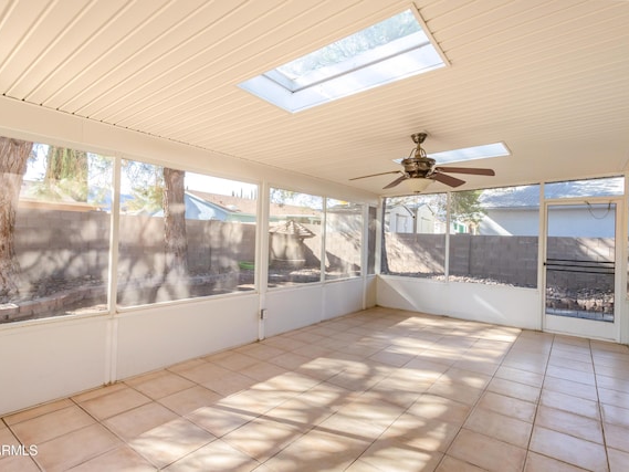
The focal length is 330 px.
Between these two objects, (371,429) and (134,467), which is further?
(371,429)

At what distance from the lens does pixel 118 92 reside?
236cm

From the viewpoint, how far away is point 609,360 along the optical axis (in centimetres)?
403

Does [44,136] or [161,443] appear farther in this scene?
[44,136]

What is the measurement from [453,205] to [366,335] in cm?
309

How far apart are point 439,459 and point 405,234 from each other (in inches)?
199

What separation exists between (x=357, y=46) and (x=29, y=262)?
10.1ft

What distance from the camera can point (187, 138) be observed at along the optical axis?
11.4ft

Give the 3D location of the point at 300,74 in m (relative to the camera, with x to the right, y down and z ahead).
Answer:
(-0.11, -1.21, 2.46)

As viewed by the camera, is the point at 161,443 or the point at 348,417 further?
the point at 348,417

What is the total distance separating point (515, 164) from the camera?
4.26 meters

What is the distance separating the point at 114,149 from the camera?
3.14m

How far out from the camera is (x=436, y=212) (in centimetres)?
643

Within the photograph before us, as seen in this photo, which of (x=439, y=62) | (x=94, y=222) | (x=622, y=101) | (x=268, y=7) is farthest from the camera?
(x=94, y=222)

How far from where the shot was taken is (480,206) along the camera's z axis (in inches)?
234

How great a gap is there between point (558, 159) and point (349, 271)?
3724mm

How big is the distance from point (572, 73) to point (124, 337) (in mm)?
4128

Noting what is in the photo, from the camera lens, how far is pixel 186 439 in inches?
90.4

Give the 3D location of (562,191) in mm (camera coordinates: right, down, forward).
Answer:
(3926, -701, 5224)

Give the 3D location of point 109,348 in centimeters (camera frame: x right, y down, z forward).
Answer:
(-195, 107, 310)

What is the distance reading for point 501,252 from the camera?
5.70 metres

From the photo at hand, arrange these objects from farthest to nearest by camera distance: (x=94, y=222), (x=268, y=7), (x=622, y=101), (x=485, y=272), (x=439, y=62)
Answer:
(x=485, y=272), (x=94, y=222), (x=622, y=101), (x=439, y=62), (x=268, y=7)

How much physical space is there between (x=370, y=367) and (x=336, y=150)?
98.4 inches
